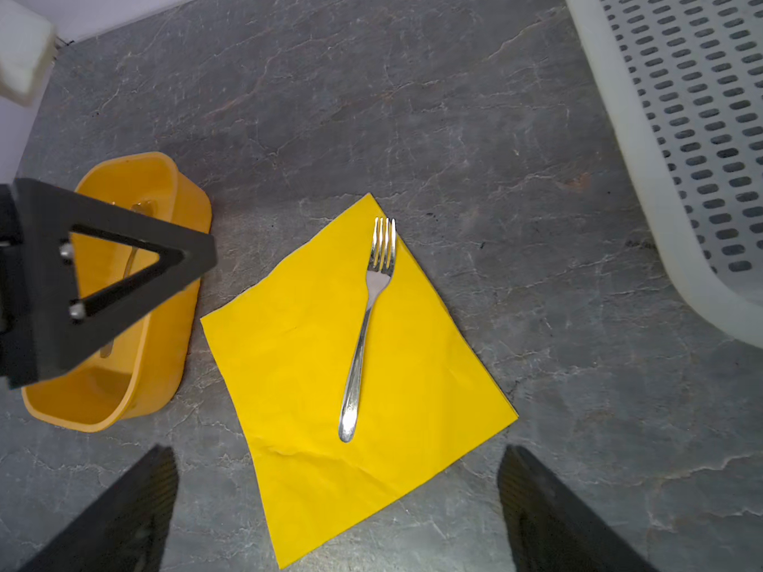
1. Looking at this shot, are the fingertips on the right side of the yellow paper napkin @ [283, 332]?
[A] No [B] Yes
[B]
2. is the white perforated basket @ [719, 17] close enough for the fingertips if they can only reach 61 cm?
[A] No [B] Yes
[B]
3. Which horizontal direction does the white perforated basket @ [719, 17] take toward the silver fork @ [384, 238] in this image, right or left?
[A] left [B] right
[A]
4. To land on the yellow paper napkin @ [283, 332], should the white perforated basket @ [719, 17] move up or down on screen?
[A] up [B] down
[B]
5. Down or up in the picture: which way must the yellow paper napkin @ [283, 332] go to end up at the silver fork @ [384, 238]?
[A] down [B] up
[B]
6. Would the fingertips overshoot the level of the yellow paper napkin @ [283, 332] were the gripper moved 47 cm forward along its axis?
[A] Yes [B] No
[A]
7. do the fingertips undershoot the silver fork @ [384, 238] when the gripper goes 9 cm forward?
[A] No [B] Yes
[B]
